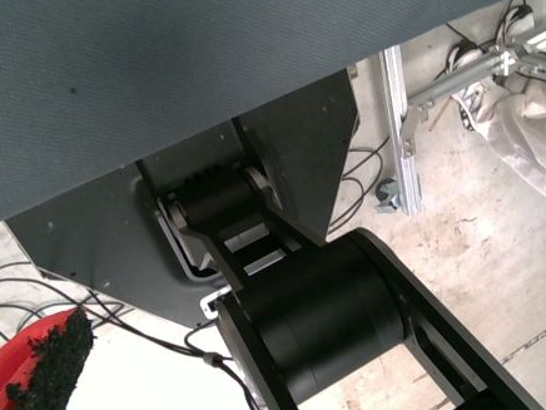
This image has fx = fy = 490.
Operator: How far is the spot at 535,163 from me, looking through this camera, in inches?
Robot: Approx. 56.1 in
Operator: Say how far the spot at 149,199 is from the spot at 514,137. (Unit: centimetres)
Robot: Approx. 111.2 cm
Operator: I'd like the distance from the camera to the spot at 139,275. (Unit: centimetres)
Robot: Approx. 87.8 cm
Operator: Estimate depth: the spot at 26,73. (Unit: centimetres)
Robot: Approx. 13.3 cm
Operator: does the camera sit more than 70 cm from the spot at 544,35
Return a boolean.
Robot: True
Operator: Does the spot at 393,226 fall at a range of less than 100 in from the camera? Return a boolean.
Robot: True
